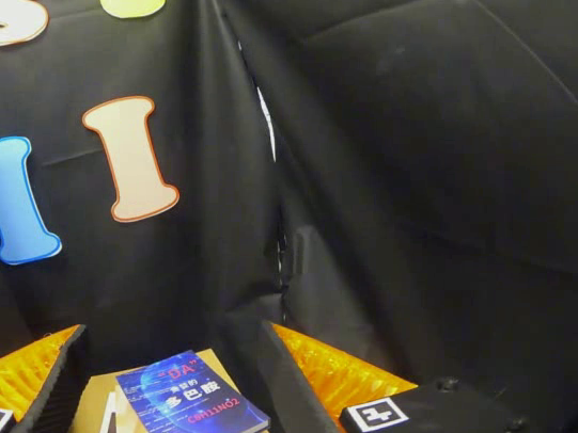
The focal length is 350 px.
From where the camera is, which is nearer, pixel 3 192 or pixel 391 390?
pixel 391 390

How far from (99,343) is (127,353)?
88mm

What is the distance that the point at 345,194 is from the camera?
630 mm

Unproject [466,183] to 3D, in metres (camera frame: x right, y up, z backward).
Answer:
(0.245, 0.041, -0.418)

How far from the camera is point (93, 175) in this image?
642mm

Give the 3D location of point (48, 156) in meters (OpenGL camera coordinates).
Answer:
(-0.494, 0.141, -0.573)

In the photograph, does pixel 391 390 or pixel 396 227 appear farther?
pixel 396 227

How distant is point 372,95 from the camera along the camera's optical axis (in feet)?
1.597

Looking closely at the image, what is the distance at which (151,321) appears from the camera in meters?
0.796

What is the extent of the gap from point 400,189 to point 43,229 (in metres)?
0.677

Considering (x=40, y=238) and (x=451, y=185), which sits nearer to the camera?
(x=451, y=185)

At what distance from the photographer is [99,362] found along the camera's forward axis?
72.6 centimetres

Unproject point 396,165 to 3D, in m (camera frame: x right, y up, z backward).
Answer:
(0.172, 0.082, -0.511)

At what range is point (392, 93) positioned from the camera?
0.456m

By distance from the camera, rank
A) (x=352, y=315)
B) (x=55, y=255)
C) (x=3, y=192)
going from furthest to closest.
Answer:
(x=352, y=315), (x=55, y=255), (x=3, y=192)

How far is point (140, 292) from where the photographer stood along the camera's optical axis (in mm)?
761

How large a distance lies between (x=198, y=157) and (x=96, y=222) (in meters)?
0.296

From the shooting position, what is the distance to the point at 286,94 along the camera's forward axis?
2.127ft

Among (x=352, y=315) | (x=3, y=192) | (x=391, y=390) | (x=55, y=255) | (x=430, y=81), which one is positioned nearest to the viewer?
(x=391, y=390)

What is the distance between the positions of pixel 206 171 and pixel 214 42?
1.201ft

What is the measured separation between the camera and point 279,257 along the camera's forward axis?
0.846 m

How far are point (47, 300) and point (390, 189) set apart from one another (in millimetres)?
754

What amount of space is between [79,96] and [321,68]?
0.513 metres
